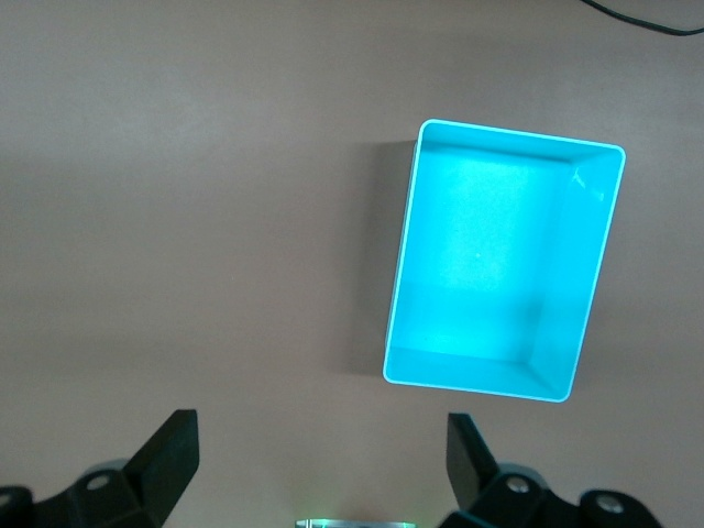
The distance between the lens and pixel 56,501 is 105 mm.
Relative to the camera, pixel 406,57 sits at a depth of 566 mm.
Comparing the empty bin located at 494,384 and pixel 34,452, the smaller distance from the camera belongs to the empty bin located at 494,384.
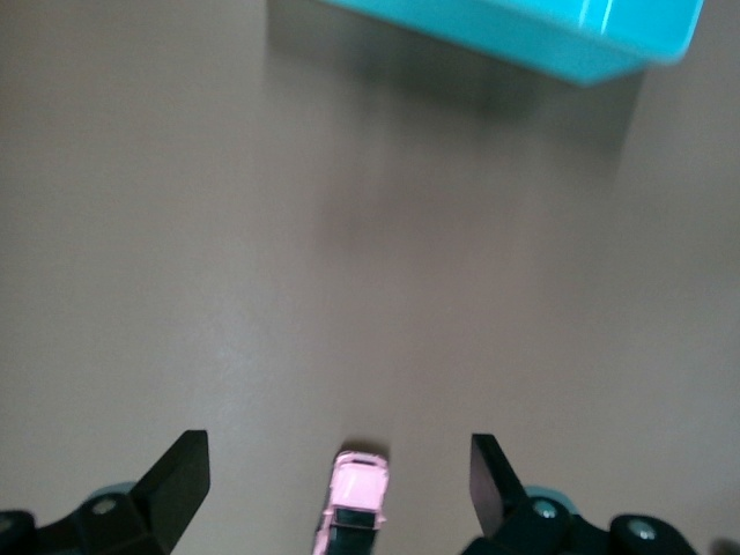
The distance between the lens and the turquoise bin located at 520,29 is 334 mm.
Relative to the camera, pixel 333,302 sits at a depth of 409 mm.
